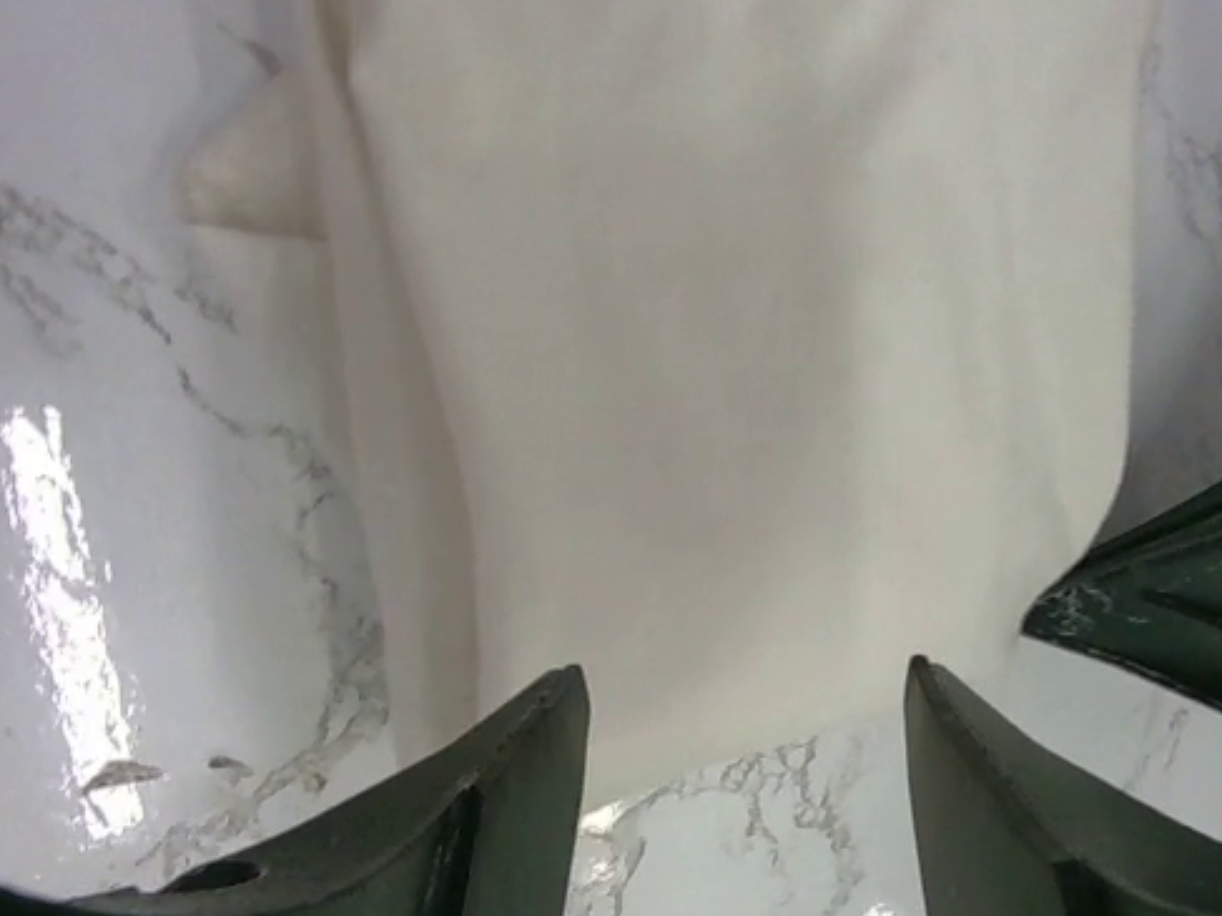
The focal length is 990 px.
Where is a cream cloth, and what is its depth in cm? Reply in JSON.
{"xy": [718, 287], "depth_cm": 20.0}
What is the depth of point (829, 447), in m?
0.215
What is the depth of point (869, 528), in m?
0.225
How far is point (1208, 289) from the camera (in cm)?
31.3
